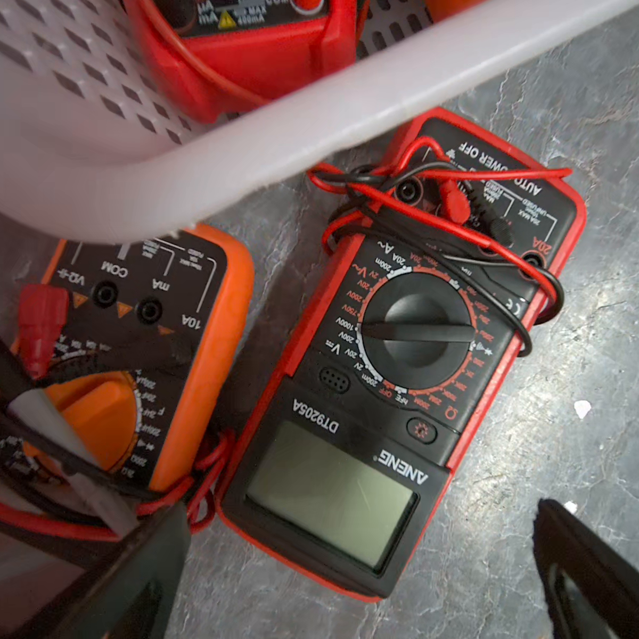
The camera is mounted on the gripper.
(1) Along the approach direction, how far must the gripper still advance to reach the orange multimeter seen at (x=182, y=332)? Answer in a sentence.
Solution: Ignoring sideways offset, the orange multimeter seen at (x=182, y=332) is ahead of the fingertips along the gripper's pointing direction by 5.7 centimetres.
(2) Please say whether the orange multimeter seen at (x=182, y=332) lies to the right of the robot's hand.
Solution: no
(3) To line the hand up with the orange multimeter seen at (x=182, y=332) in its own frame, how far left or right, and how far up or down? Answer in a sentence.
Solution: Aligning the claw with the orange multimeter seen at (x=182, y=332) in the gripper frame takes 6.6 centimetres left and 2.2 centimetres up.
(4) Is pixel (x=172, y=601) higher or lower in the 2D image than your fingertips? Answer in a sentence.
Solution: Pixel (x=172, y=601) is lower in the 2D image.
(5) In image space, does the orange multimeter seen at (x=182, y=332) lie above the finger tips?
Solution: Yes.
